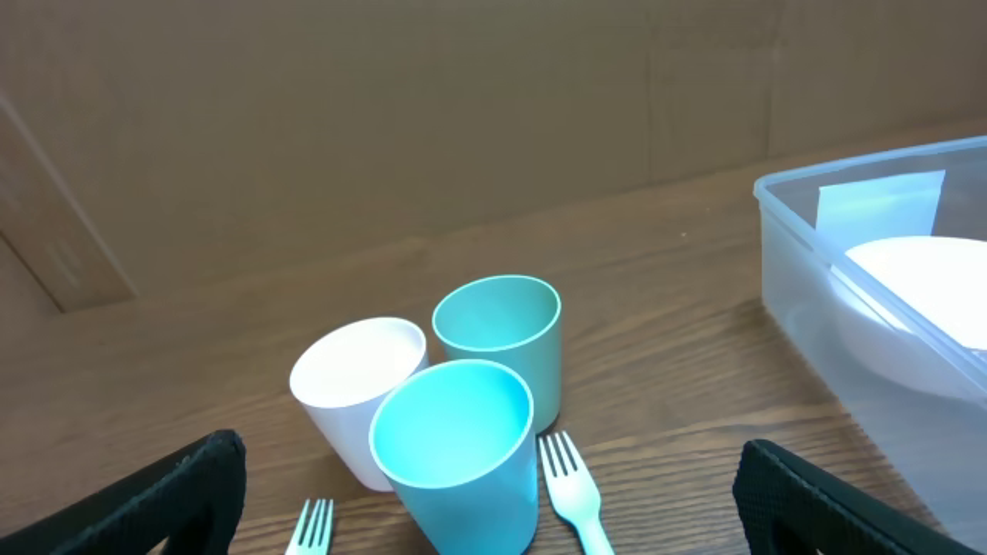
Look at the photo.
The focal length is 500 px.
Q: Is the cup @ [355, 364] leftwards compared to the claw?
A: yep
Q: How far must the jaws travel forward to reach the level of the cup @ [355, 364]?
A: Roughly 177 mm.
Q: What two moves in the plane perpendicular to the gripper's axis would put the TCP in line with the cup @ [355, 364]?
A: Left: 84 mm, down: 107 mm.
